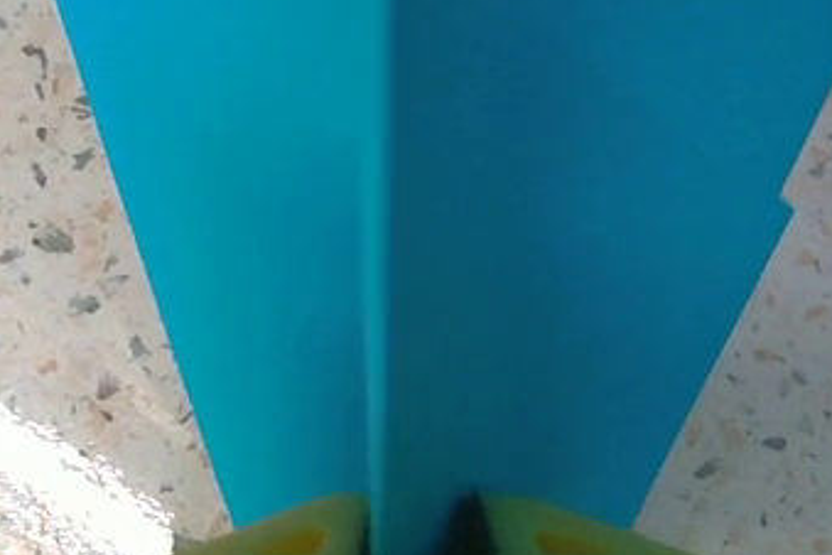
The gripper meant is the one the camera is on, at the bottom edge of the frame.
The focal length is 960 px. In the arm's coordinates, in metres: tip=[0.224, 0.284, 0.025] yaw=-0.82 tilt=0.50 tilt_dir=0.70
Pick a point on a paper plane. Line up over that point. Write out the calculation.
Paper plane: at (558, 30)
Where the gripper would land: (423, 502)
Error right in the image: about 0.015 m
Error up in the image: about 0.053 m
Image right, in the arm's axes = (cos(yaw), sin(yaw)) = (cos(-0.82), sin(-0.82)) = (0.682, -0.731)
Image up, in the arm's axes = (-sin(yaw), cos(yaw)) = (0.731, 0.682)
Move = error right * image right + error up * image up = 0.015 * (0.682, -0.731) + 0.053 * (0.731, 0.682) = (0.049, 0.025) m
New position = tip + move = (0.224, 0.284) + (0.049, 0.025) = (0.273, 0.309) m
Length of the move = sqrt(0.049^2 + 0.025^2) = 0.055 m
Lined up already (within 0.02 m)? 0.055 >= 0.02, so no
